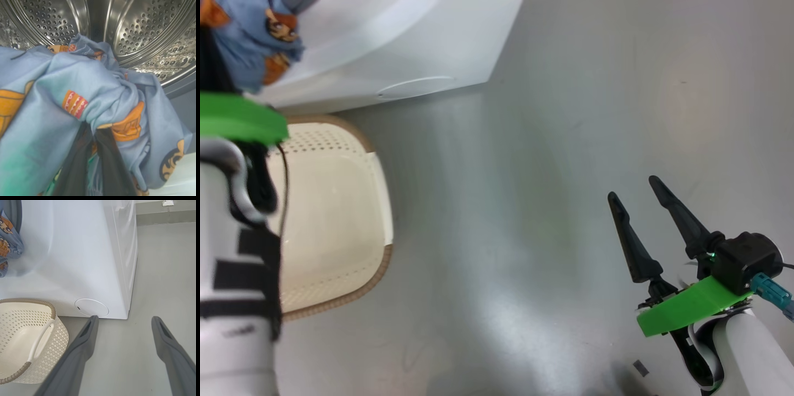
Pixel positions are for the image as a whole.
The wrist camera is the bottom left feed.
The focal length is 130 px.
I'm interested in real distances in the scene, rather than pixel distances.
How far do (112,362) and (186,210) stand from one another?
92.7 centimetres

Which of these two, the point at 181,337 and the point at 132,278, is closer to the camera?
the point at 181,337

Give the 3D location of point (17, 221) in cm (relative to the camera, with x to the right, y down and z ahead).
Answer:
(-15.2, -14.6, 27.5)

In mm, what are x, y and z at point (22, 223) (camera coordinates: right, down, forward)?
(-145, -143, 277)

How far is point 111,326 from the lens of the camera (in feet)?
1.47

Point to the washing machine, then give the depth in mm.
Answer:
(77,254), 271 mm

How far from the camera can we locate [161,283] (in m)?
0.50

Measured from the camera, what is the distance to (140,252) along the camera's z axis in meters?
0.68

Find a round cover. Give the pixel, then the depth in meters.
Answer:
(92,308), 0.414 meters

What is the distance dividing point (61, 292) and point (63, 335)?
13.2 centimetres

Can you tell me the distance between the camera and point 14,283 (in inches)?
16.26

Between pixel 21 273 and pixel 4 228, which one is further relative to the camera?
pixel 21 273

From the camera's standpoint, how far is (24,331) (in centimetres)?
55.2

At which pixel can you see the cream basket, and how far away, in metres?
[27,300], 0.451 metres

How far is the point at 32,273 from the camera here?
1.175ft

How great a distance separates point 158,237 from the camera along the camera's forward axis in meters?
0.72

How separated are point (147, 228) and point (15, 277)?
80.0 cm

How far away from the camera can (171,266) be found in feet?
1.79

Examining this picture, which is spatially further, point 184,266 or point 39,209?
point 184,266

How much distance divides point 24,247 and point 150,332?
0.39 metres
